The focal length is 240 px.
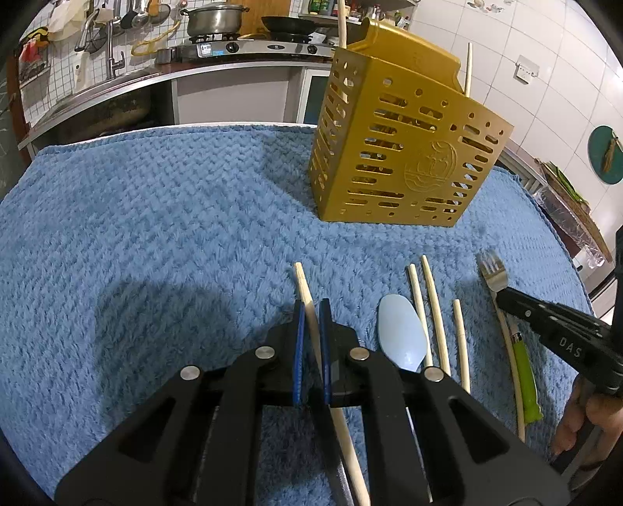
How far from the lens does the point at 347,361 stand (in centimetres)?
7.7

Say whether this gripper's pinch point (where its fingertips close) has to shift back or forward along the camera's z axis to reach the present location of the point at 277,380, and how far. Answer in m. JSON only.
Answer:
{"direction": "back", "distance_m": 0.061}

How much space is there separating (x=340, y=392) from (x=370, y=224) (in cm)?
15.9

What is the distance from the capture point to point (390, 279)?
0.17 meters

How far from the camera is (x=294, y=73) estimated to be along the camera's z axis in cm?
90.7

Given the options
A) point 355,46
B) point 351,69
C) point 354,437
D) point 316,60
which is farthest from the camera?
point 316,60

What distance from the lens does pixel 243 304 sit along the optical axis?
0.444ft

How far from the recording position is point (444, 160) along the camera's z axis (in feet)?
0.52

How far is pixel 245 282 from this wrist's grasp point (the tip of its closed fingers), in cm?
4.5

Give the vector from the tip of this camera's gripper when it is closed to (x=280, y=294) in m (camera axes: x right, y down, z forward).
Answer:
(-0.018, -0.007, 0.013)

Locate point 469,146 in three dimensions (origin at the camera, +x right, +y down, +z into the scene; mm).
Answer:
(126, -81, 148)

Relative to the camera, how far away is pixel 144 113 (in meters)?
0.63

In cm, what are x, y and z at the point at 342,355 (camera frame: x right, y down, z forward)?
(1.1, 3.9, 8.2)

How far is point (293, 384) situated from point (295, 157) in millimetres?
231

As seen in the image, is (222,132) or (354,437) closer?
(354,437)

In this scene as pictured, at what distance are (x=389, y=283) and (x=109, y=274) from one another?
7.89 inches

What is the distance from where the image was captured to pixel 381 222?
0.672 feet

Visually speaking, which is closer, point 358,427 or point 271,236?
point 358,427

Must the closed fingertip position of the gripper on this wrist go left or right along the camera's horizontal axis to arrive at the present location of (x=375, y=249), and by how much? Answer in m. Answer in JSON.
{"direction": "right", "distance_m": 0.050}

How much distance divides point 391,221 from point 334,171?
7.7cm

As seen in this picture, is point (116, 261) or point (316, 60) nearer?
point (116, 261)

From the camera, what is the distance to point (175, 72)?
0.55 m

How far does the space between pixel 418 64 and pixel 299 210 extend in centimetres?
17.8

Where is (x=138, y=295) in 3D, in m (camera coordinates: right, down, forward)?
(-0.109, 0.030, 0.121)

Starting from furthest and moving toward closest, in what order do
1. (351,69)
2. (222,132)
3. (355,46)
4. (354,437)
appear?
(222,132) > (355,46) > (351,69) > (354,437)

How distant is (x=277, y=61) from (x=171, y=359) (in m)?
1.05

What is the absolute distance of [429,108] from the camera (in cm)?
12.3
